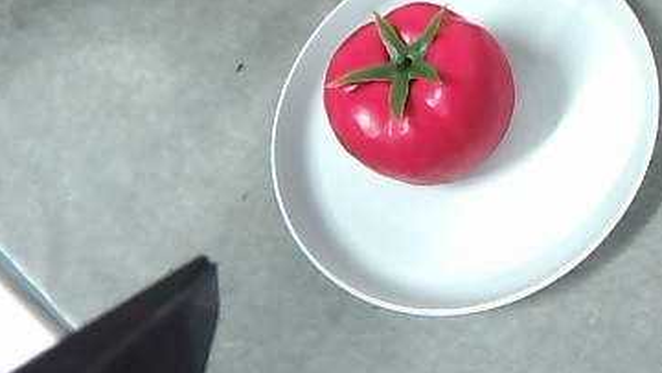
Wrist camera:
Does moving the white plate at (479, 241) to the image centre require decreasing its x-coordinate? Yes.
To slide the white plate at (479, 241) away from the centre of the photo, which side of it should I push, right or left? Left.
